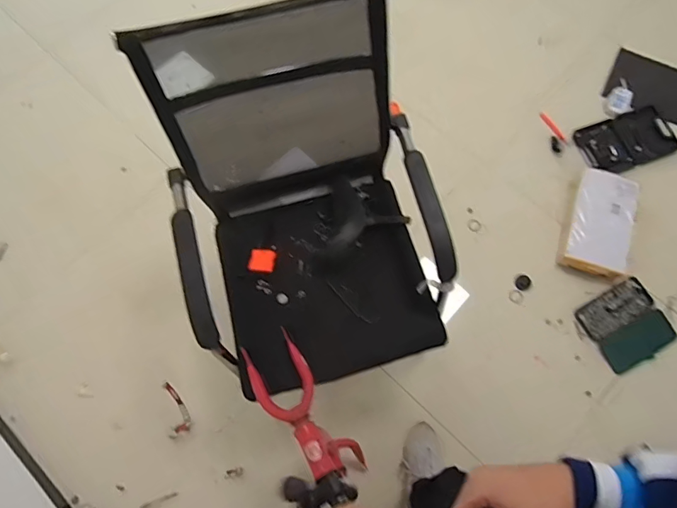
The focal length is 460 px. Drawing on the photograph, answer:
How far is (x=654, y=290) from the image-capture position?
5.012ft

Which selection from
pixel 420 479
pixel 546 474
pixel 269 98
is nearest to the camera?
pixel 546 474

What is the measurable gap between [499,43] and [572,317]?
109.8 centimetres

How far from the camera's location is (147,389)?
1.438 metres

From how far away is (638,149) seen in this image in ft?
5.316

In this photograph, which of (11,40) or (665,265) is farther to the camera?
(11,40)

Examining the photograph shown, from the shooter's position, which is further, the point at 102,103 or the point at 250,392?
the point at 102,103

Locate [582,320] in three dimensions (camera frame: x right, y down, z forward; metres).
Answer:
(0.792, 0.215, 1.461)

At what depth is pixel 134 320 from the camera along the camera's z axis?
4.894 feet

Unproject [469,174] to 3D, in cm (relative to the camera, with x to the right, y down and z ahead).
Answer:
(47.1, -28.3, 163.1)

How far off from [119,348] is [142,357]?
0.084 m

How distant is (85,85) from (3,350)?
100.6 cm

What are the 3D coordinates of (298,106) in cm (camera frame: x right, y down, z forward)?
(-15.1, -55.9, 175.3)

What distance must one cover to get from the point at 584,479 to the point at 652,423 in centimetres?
125.8

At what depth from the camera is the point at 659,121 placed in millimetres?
1621

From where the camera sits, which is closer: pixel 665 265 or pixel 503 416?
pixel 503 416

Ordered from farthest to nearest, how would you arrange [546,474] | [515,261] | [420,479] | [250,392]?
[515,261], [420,479], [250,392], [546,474]

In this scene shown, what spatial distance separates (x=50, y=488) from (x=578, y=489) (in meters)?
1.469

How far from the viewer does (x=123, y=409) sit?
1419 millimetres

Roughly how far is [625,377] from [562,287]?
0.329 m

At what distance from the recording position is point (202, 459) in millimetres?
1392

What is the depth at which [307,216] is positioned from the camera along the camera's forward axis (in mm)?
1148

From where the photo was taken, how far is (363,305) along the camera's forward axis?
3.501ft
